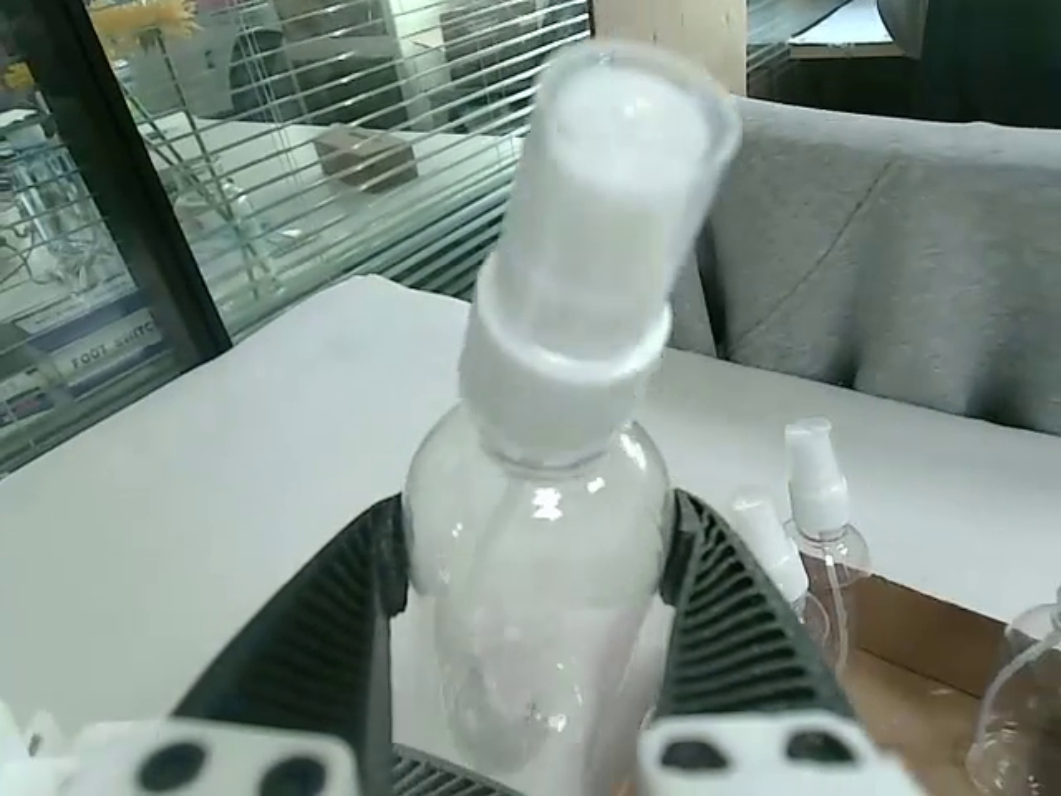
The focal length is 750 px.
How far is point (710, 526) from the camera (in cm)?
12.0
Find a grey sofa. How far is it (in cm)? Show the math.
Position in the image: (896, 251)
Edge pixels: (875, 394), (902, 120)
Apparent size = √((902 - 875)² + (394 - 120)²) = 275 px
True size ≈ 17.4 cm
Distance = focal length × true size / apparent size = 750 × 17.4 / 275 = 47.5 cm
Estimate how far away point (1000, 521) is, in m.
0.415
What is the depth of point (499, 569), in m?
0.116
